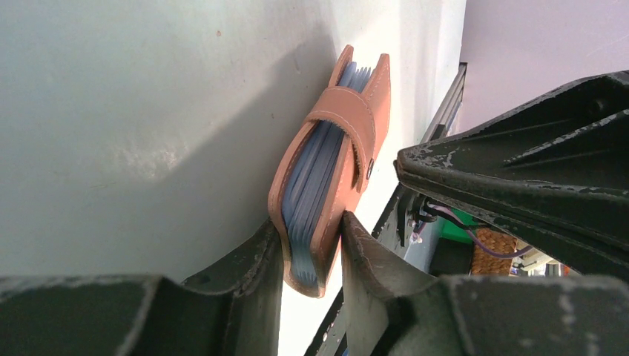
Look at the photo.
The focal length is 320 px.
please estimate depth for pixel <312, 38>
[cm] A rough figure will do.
Around 15 cm
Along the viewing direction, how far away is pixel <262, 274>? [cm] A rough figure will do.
Around 8 cm
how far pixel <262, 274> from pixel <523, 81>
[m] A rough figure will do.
Around 0.67 m
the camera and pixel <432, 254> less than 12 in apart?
No
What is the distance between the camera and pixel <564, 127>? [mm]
Around 123 mm
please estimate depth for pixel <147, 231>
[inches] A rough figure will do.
Around 4 in
